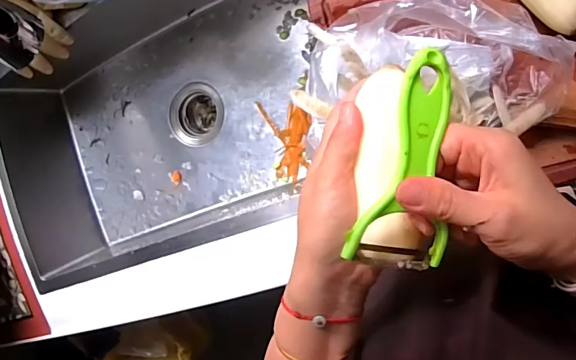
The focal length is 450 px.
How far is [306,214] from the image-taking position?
288mm

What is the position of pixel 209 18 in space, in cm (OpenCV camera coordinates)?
(-14.5, -28.1, 75.8)

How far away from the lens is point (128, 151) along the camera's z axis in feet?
2.768

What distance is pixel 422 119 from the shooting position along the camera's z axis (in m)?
0.243

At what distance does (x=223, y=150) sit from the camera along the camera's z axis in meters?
0.786

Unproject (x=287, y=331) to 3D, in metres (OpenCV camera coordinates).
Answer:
(-0.003, 0.105, 0.304)

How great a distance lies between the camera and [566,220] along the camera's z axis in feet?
0.703

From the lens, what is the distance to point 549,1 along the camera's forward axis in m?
0.367

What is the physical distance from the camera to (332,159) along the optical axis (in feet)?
0.946

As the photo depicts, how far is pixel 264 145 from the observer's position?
2.513 feet

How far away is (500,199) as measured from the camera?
0.722ft
